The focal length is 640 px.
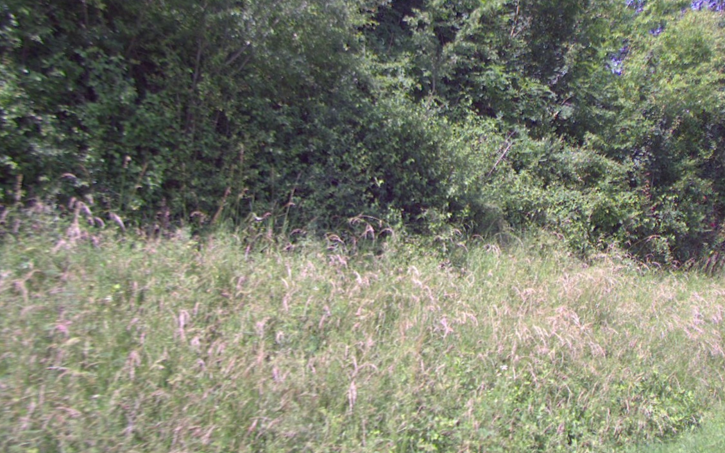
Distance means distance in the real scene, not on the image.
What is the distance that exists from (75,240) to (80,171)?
1135 mm

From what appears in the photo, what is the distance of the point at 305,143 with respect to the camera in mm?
7962

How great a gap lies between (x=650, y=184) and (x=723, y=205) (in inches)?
173

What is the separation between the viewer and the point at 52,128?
6.10m

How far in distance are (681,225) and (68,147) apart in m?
10.7

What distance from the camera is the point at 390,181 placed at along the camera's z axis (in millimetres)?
8525

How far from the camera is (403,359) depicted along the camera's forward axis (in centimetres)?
561

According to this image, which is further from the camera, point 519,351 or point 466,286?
point 466,286

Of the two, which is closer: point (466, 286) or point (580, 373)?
point (580, 373)

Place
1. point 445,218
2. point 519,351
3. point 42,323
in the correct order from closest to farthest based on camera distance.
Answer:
point 42,323, point 519,351, point 445,218

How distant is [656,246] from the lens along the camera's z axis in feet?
38.6

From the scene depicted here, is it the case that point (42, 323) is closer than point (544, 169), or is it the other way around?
point (42, 323)

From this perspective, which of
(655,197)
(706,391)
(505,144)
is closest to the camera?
(706,391)

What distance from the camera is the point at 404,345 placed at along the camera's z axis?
19.4 ft

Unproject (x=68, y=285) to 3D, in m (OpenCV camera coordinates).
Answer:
(-2.15, 0.42, 4.80)

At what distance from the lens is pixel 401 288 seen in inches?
277

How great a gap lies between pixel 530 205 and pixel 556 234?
673 mm

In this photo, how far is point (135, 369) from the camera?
4.45 m

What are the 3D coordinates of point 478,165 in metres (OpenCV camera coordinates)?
(1.76, -0.88, 9.64)

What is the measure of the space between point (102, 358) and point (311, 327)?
175 cm

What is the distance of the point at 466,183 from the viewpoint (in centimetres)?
884

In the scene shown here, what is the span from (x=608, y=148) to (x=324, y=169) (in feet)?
22.5

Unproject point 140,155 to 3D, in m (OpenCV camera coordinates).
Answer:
(-2.31, -0.70, 6.88)
